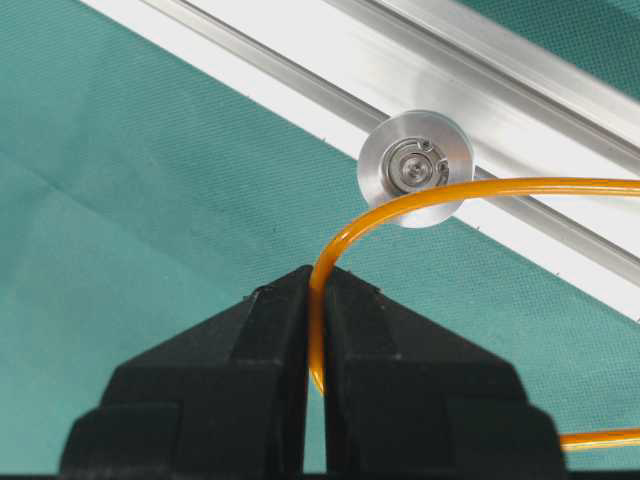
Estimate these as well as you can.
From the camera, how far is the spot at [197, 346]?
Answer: 0.091 m
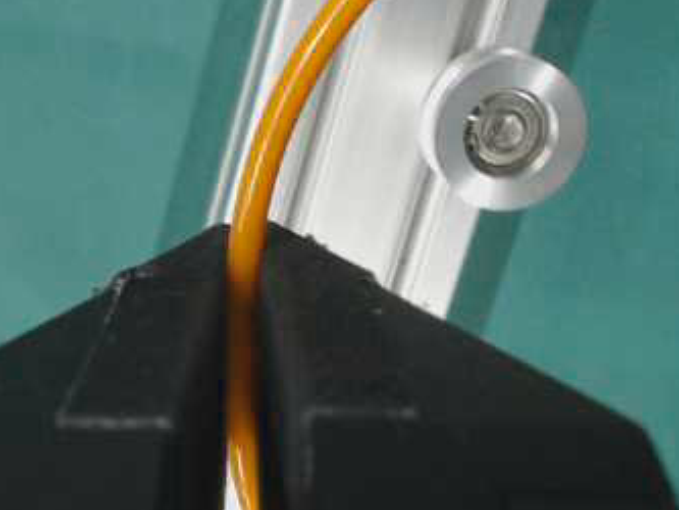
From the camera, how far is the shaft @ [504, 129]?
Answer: 0.270 m
